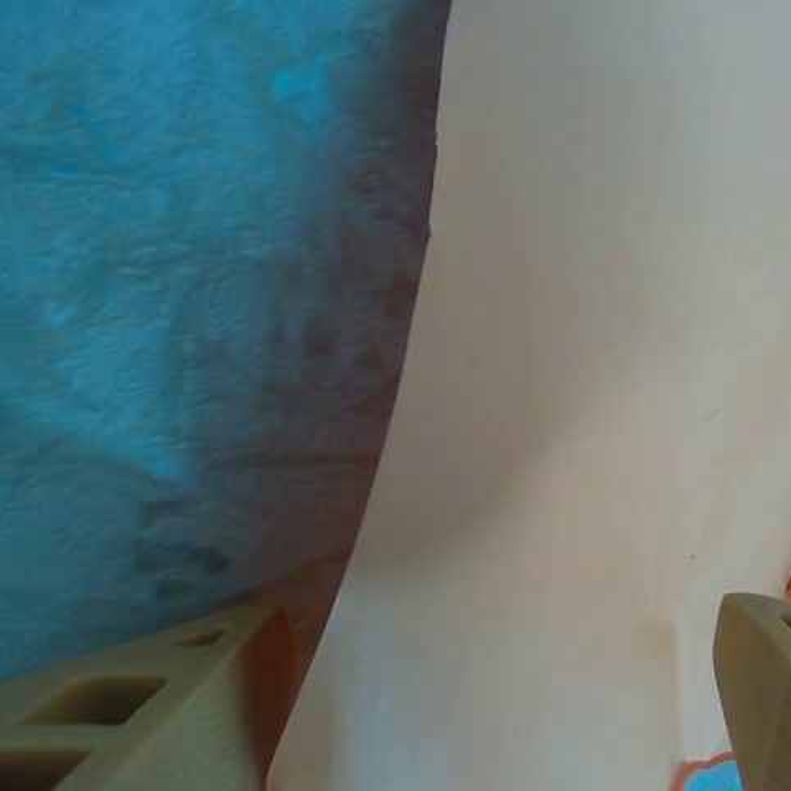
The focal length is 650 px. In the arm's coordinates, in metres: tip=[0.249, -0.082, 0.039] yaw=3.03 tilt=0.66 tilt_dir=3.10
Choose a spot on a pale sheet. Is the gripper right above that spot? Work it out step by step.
Pale sheet: pixel (706, 205)
Going straight down, the gripper lands at: (410, 541)
Offset right in the picture ~ 0.068 m
Offset up in the picture ~ 0.052 m
Picture right, in the arm's axes = (cos(yaw), sin(yaw)) = (cos(3.03), sin(3.03)) = (-0.994, 0.111)
Picture up, in the arm's axes = (-sin(yaw), cos(yaw)) = (-0.111, -0.994)
Move = offset right * picture right + offset up * picture up = 0.068 * (-0.994, 0.111) + 0.052 * (-0.111, -0.994) = (-0.073, -0.044) m
Target = tip + move = (0.249, -0.082) + (-0.073, -0.044) = (0.176, -0.126) m
Length of the move = sqrt((-0.073)**2 + (-0.044)**2) = 0.085 m
Lined up (within 0.02 m)? 0.085 >= 0.02, so no
